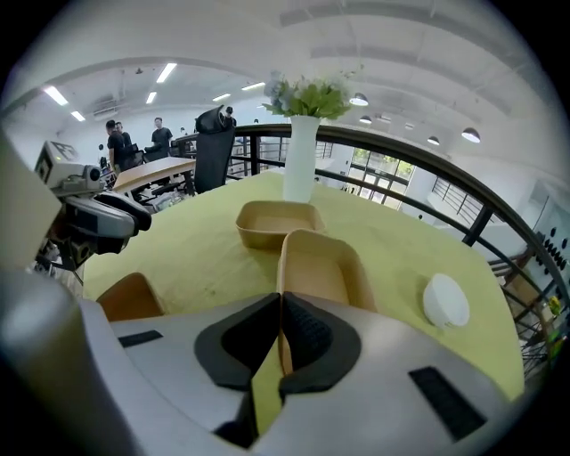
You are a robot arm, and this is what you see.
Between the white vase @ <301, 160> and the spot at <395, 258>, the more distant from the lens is the white vase @ <301, 160>.
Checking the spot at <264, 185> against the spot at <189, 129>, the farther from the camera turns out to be the spot at <189, 129>.
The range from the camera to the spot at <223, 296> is 0.17 m.
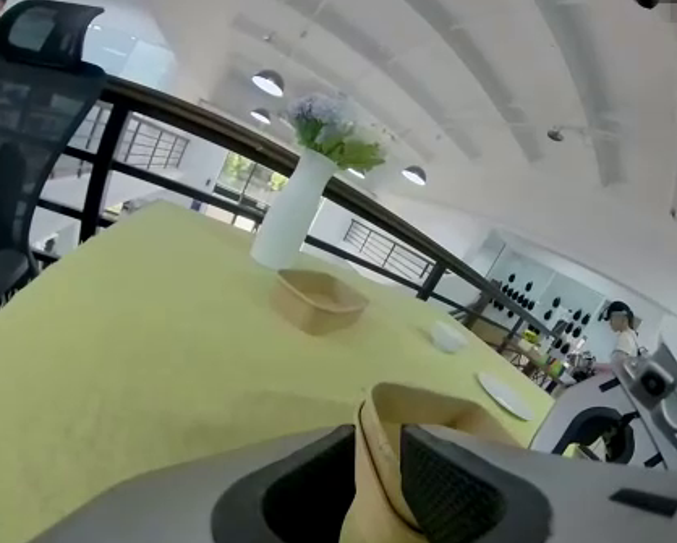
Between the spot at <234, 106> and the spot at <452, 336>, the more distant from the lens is the spot at <234, 106>.
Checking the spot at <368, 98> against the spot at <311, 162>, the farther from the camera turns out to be the spot at <368, 98>.
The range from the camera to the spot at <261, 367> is 0.22 m.
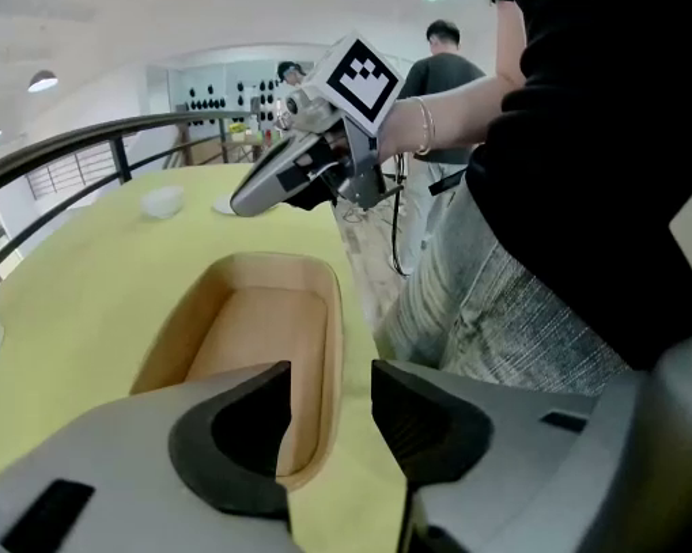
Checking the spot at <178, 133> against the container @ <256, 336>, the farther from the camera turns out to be the spot at <178, 133>.
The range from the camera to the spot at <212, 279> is 0.20 m.
